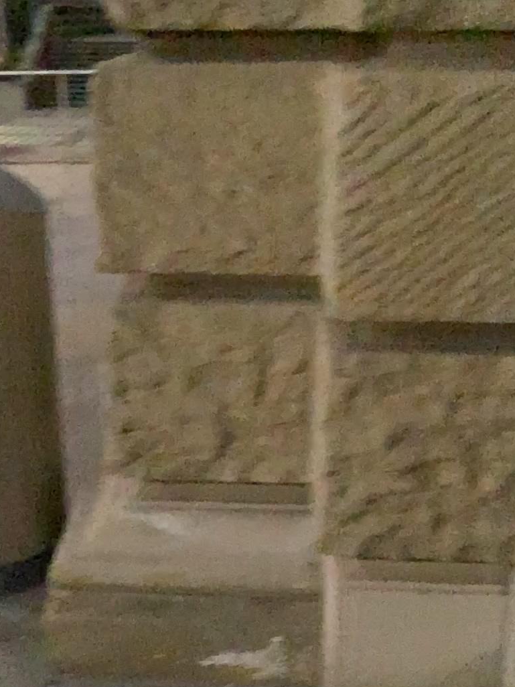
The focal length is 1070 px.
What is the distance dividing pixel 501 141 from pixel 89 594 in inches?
54.7

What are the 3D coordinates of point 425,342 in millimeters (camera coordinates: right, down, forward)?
(325, 0, 2098)

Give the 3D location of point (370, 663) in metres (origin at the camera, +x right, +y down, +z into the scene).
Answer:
(0.25, 0.70, 2.30)

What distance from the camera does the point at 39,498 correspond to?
2962 millimetres

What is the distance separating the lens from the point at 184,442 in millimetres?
2505

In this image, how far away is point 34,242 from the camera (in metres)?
2.78

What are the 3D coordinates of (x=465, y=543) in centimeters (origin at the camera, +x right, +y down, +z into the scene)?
(42, 41, 217)

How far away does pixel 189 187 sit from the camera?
233 centimetres

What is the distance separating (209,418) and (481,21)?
105cm

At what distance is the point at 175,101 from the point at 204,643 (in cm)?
125

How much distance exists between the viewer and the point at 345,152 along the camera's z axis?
1.96 m

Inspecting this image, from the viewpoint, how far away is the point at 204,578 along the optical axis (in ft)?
8.23

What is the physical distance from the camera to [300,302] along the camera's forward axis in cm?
243

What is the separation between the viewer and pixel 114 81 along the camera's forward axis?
7.67ft

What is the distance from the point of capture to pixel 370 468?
84.0 inches

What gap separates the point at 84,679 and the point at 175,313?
92 centimetres
